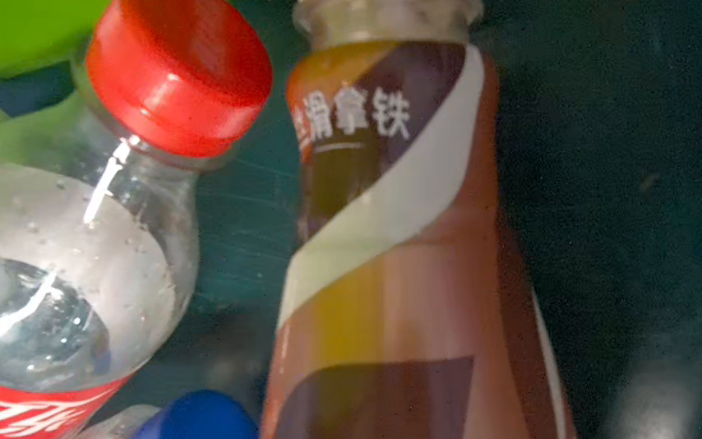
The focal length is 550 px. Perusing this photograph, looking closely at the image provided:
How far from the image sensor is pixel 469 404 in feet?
0.250

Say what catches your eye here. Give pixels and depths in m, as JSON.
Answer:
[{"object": "coffee bottle", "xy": [410, 405], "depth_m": 0.077}]

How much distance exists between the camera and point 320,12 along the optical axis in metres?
0.092

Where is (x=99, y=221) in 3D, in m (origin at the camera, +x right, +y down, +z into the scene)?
(-0.053, 0.001, 0.129)

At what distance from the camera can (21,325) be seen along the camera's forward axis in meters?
0.135

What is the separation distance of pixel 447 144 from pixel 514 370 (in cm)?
3.4

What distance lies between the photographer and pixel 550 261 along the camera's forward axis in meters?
0.109

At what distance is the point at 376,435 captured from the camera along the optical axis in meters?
0.077

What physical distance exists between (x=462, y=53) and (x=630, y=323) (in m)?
0.059

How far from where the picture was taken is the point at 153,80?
103mm

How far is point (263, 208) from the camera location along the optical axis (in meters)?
0.154

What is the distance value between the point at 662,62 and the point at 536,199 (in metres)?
0.032

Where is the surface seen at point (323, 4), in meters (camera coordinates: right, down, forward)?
(-0.003, -0.031, 0.091)

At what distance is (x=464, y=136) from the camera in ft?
0.277

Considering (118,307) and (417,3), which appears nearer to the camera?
(417,3)

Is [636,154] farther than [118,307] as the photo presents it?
No

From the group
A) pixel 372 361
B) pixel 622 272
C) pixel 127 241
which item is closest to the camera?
pixel 372 361
